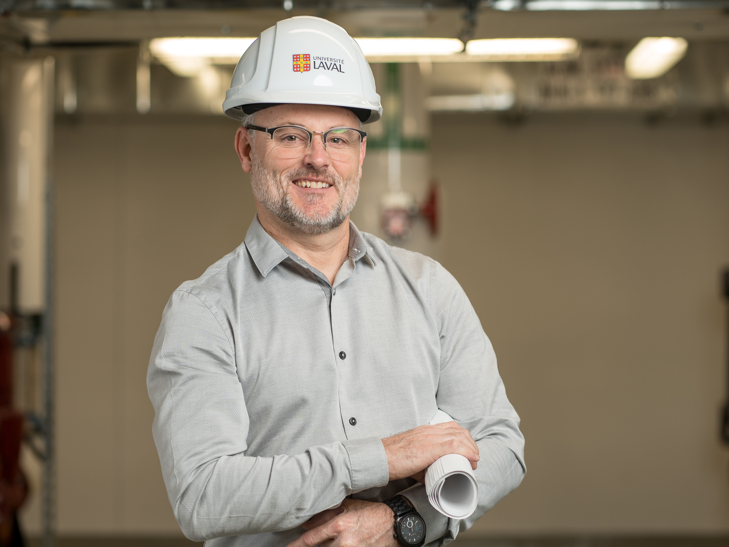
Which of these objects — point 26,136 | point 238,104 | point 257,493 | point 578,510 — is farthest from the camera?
point 578,510

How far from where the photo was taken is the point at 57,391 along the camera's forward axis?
5.73 metres

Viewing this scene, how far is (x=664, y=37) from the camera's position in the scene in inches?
132

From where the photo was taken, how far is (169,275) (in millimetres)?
5744

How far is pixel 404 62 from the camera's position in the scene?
394 centimetres

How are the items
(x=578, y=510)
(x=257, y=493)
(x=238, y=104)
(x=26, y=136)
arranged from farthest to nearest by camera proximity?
(x=578, y=510)
(x=26, y=136)
(x=238, y=104)
(x=257, y=493)

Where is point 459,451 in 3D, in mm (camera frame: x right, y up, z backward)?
(154, -288, -1372)

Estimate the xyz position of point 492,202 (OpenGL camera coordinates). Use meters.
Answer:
(0.87, 0.48, -5.71)

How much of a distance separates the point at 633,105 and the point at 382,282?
4050mm

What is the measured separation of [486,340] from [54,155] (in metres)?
4.81

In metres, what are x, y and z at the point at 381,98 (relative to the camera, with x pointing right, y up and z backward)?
(0.08, 0.81, -3.92)

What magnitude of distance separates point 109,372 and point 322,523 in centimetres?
461

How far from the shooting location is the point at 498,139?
5.71 meters

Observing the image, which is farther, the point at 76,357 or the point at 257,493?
the point at 76,357

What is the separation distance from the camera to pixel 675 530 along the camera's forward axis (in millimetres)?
5536

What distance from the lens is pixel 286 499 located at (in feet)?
4.29

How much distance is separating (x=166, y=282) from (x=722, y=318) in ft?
12.3

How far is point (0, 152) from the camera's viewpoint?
4440mm

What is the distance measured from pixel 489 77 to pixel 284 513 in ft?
14.1

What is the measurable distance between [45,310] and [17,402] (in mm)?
1006

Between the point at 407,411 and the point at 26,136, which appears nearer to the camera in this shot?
the point at 407,411

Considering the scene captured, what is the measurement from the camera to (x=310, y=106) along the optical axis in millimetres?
1517

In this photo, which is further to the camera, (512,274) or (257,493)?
(512,274)
